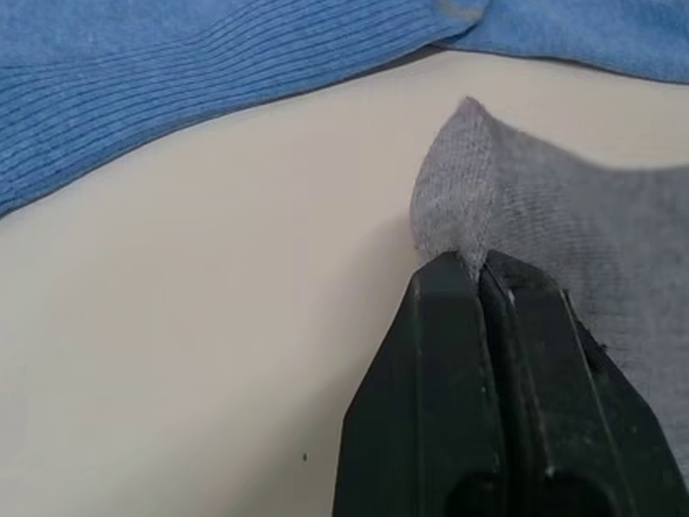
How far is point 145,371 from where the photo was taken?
139 mm

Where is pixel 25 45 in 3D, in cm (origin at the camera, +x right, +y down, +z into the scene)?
(-8.8, -5.9, 18.5)

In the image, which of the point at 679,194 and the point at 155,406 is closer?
the point at 155,406

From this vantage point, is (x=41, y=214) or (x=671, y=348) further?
(x=41, y=214)

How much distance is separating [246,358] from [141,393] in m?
0.02

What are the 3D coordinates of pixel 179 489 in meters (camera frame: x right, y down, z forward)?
(-0.030, 0.042, 0.126)

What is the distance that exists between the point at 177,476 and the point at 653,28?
21.3 cm

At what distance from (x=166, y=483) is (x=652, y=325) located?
100 millimetres

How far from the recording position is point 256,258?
0.516ft

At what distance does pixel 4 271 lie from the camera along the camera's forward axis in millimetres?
151

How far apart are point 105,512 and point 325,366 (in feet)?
0.15

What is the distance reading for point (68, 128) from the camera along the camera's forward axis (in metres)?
0.17

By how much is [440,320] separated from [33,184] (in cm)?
12.6

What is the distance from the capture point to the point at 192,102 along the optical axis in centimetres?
18.2

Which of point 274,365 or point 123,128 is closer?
point 274,365

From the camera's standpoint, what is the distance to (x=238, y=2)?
201mm

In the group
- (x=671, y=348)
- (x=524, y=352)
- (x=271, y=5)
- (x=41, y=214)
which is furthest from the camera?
(x=271, y=5)

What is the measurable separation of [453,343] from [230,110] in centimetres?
13.4

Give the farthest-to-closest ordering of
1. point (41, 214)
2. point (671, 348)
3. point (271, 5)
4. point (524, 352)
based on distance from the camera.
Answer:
point (271, 5), point (41, 214), point (671, 348), point (524, 352)

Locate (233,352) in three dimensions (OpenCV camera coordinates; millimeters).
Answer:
(-23, 19, 143)

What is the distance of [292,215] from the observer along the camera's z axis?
16.5cm

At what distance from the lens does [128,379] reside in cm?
13.8

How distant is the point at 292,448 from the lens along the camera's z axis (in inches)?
5.15
